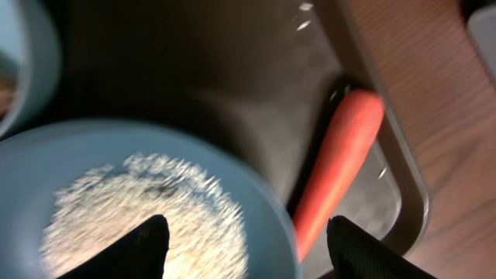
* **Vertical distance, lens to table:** 17.3 centimeters
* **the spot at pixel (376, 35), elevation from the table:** 0.0 centimeters
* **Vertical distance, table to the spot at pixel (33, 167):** 2.4 centimeters
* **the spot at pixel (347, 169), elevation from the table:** 2.9 centimeters
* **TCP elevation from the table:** 8.8 centimeters
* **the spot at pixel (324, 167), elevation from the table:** 2.3 centimeters
